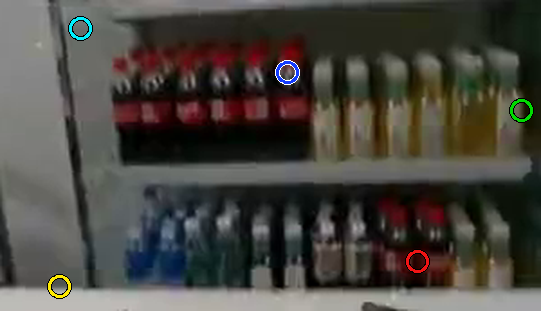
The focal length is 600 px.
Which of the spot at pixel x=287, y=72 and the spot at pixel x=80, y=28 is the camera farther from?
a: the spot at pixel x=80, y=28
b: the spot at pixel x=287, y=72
a

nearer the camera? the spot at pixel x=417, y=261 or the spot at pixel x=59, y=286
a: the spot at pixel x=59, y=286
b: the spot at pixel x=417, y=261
b

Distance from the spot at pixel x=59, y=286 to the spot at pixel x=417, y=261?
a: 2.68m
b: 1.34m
b

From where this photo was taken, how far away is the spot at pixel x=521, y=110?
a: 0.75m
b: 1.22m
b

